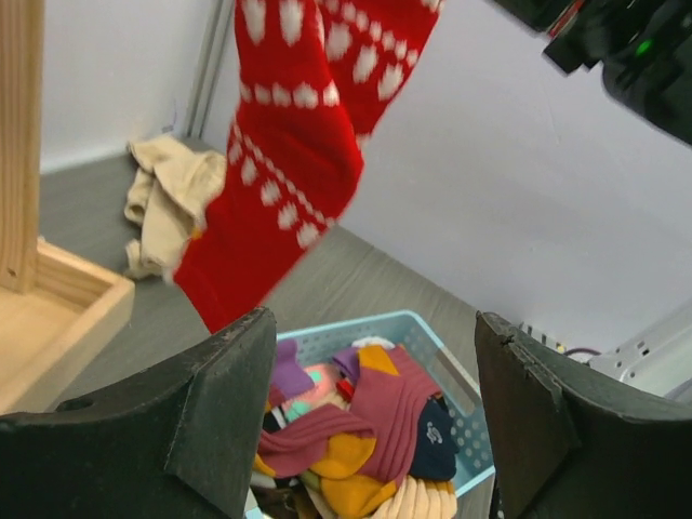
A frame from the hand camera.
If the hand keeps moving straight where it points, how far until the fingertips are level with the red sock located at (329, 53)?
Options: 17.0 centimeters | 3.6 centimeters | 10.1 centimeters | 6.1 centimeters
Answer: 10.1 centimeters
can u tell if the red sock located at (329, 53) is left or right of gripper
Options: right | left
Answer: left
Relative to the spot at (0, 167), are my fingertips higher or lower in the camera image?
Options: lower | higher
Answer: lower
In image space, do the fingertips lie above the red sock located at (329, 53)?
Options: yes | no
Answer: no
